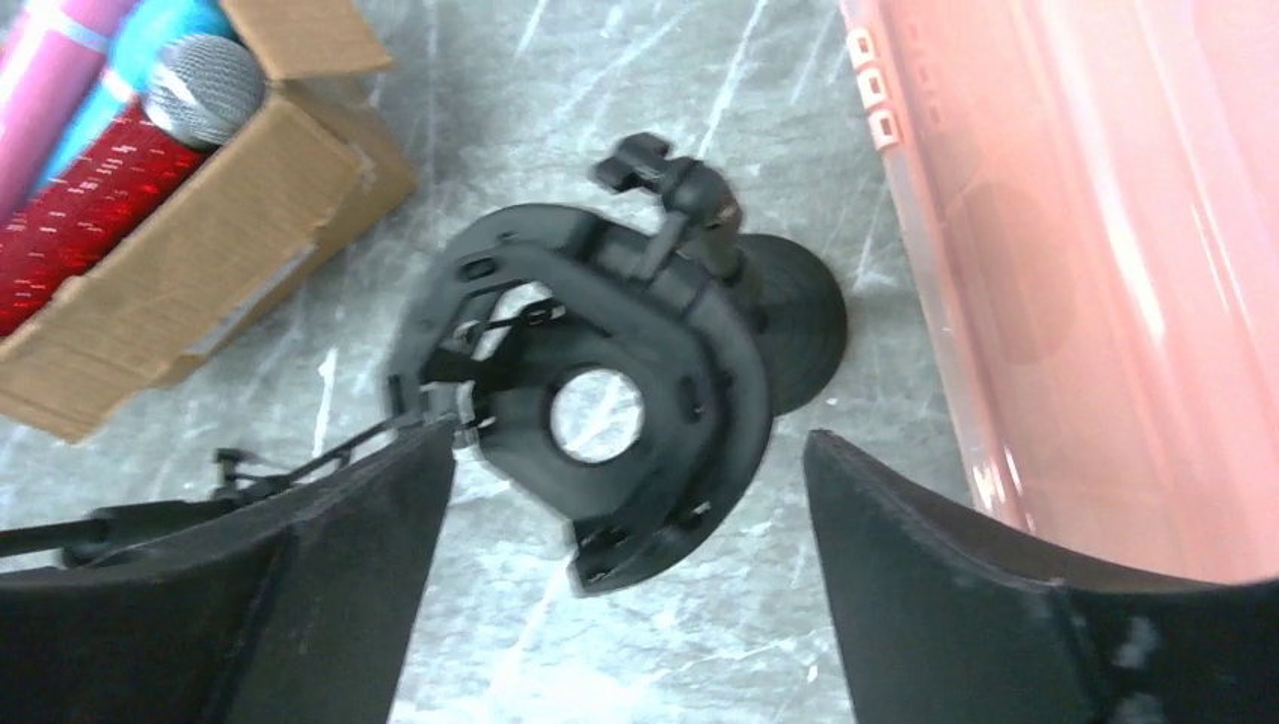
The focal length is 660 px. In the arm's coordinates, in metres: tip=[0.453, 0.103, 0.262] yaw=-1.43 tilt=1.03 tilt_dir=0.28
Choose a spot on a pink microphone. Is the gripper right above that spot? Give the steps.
Pink microphone: pixel (41, 82)
Spot straight below the gripper: (636, 442)
Error right in the image ≈ -0.342 m
Error up in the image ≈ 0.189 m
Image right, in the arm's axes = (cos(yaw), sin(yaw)) = (cos(-1.43), sin(-1.43)) = (0.140, -0.990)
Image up, in the arm's axes = (-sin(yaw), cos(yaw)) = (0.990, 0.140)
Move = error right * image right + error up * image up = -0.342 * (0.140, -0.990) + 0.189 * (0.990, 0.140) = (0.139, 0.365) m
Target = tip + move = (0.453, 0.103) + (0.139, 0.365) = (0.592, 0.468) m
Length of the move = sqrt(0.139^2 + 0.365^2) = 0.391 m
Lined up (within 0.02 m)? 0.391 >= 0.02, so no
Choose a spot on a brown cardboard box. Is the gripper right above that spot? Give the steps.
Brown cardboard box: pixel (308, 177)
Spot straight below the gripper: (636, 442)
Error right in the image ≈ -0.218 m
Error up in the image ≈ 0.146 m
Image right, in the arm's axes = (cos(yaw), sin(yaw)) = (cos(-1.43), sin(-1.43)) = (0.140, -0.990)
Image up, in the arm's axes = (-sin(yaw), cos(yaw)) = (0.990, 0.140)
Move = error right * image right + error up * image up = -0.218 * (0.140, -0.990) + 0.146 * (0.990, 0.140) = (0.114, 0.236) m
Target = tip + move = (0.453, 0.103) + (0.114, 0.236) = (0.567, 0.339) m
Length of the move = sqrt(0.114^2 + 0.236^2) = 0.262 m
Lined up (within 0.02 m)? 0.262 >= 0.02, so no
